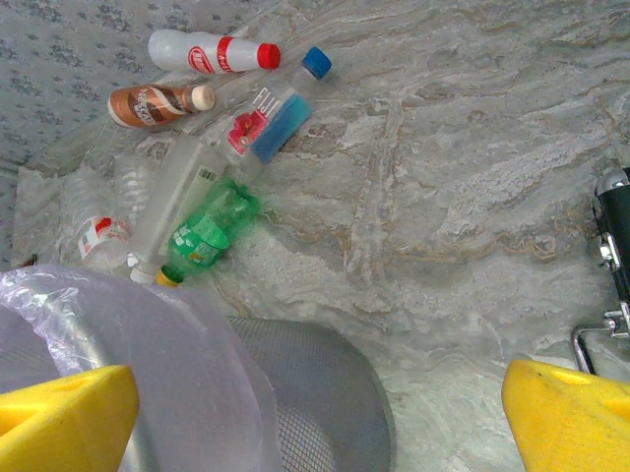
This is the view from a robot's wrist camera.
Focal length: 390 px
Question: Which object lies further away from the lens, the spot at pixel (136, 164) or the spot at pixel (446, 135)? Reply in plain English.
Answer: From the camera's viewpoint, the farther of the spot at pixel (136, 164) and the spot at pixel (446, 135) is the spot at pixel (136, 164).

Question: Is the gap between the camera and the spot at pixel (39, 399) smaller than 55 millimeters?
Answer: no

Question: depth from camera for the spot at pixel (196, 163)
I need it in mm. Reply in plain English.
Answer: The distance between the lens and the spot at pixel (196, 163) is 473 millimeters.

Question: In this picture, how far from the camera is the spot at pixel (436, 107) in mm? Reply in plain English.
Answer: Relative to the camera, the spot at pixel (436, 107) sits at a depth of 389 millimeters.

Question: At what distance from the camera does the spot at pixel (359, 51) appear in mm? Reply in plain English.
Answer: From where the picture was taken, the spot at pixel (359, 51) is about 447 millimeters away.

Question: What distance separates the spot at pixel (475, 451) from the camera in mm? Reply in plain English.
Answer: From where the picture was taken, the spot at pixel (475, 451) is about 318 millimeters away.

